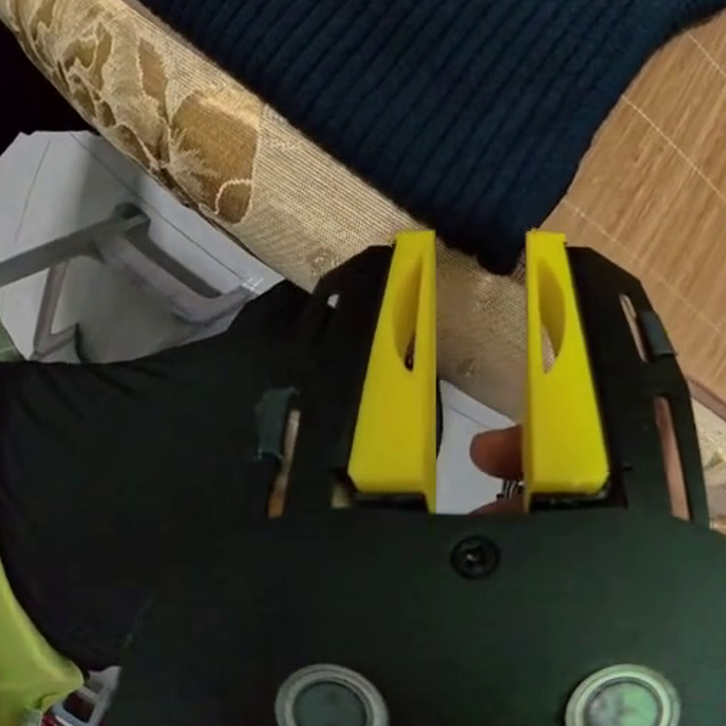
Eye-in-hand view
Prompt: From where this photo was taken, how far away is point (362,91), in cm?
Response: 15.2

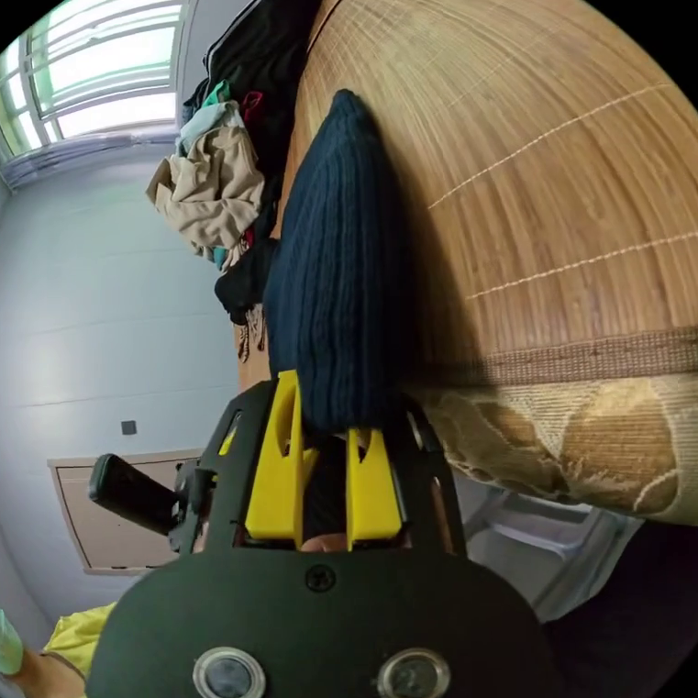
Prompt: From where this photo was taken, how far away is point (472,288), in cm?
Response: 14.4

